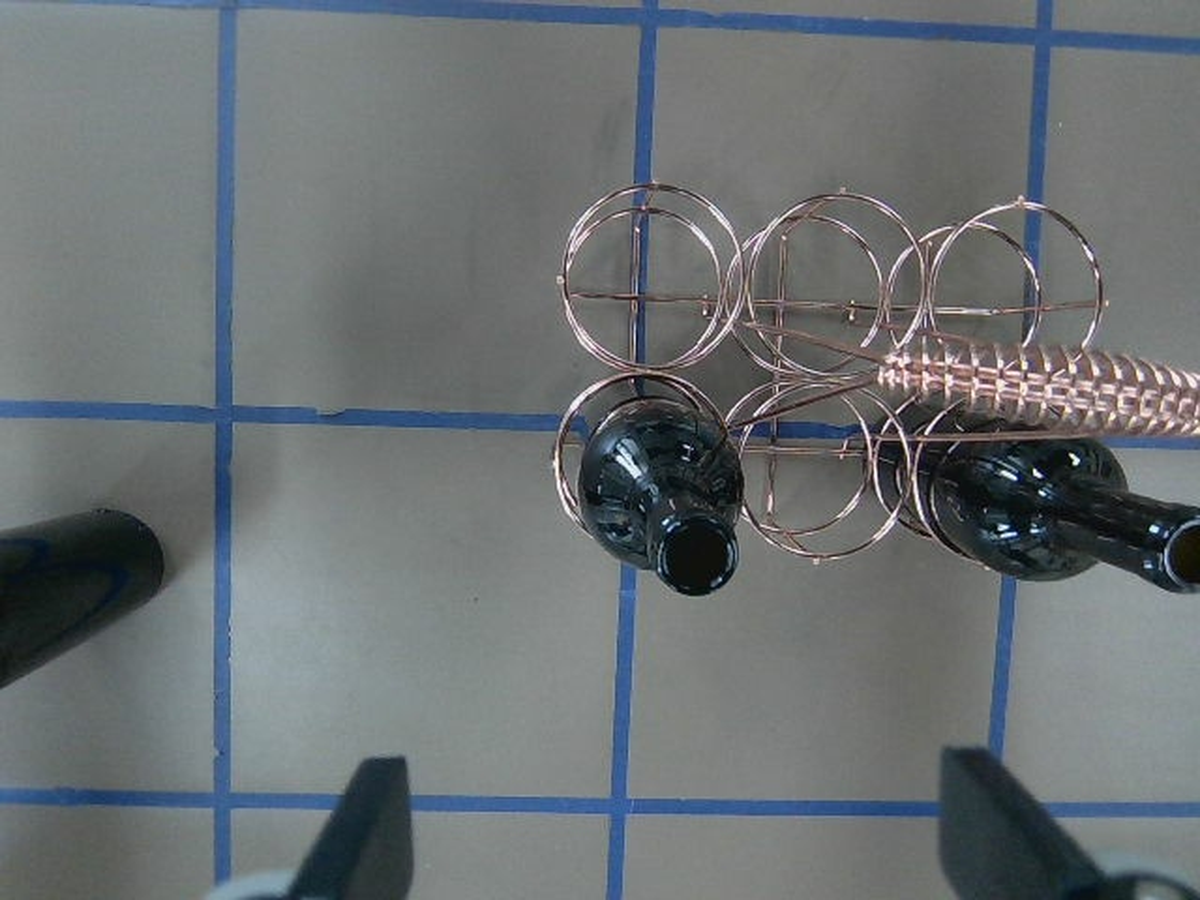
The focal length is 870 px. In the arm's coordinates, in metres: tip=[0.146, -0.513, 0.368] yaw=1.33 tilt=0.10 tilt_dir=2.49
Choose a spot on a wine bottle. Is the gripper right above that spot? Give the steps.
Wine bottle: at (660, 469)
Spot straight below the gripper: (603, 531)
Gap right in the picture: about 0.019 m
Gap up in the picture: about 0.046 m
Picture right, in the arm's axes = (cos(yaw), sin(yaw)) = (cos(1.33), sin(1.33)) = (0.238, 0.971)
Picture up, in the arm's axes = (-sin(yaw), cos(yaw)) = (-0.971, 0.238)
Move = gap right * picture right + gap up * picture up = 0.019 * (0.238, 0.971) + 0.046 * (-0.971, 0.238) = (-0.040, 0.029) m
Target = tip + move = (0.146, -0.513) + (-0.040, 0.029) = (0.106, -0.484) m
Length of the move = sqrt((-0.040)^2 + 0.029^2) = 0.049 m
Lined up (within 0.02 m)? 0.049 >= 0.02, so no
